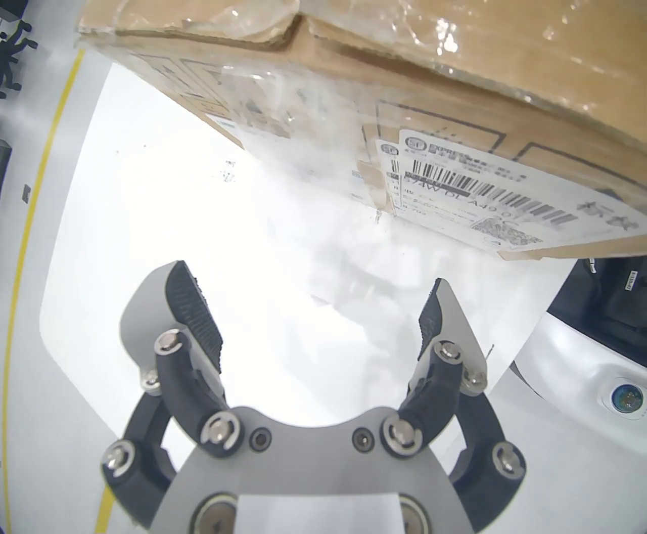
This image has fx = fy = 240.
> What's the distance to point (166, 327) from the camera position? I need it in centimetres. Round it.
8 cm
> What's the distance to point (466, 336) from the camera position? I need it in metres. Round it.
0.09 m
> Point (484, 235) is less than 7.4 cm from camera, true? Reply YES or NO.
NO
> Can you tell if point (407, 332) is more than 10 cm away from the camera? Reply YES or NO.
YES
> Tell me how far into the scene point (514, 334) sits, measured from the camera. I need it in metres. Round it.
0.18 m
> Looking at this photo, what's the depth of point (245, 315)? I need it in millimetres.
257 mm
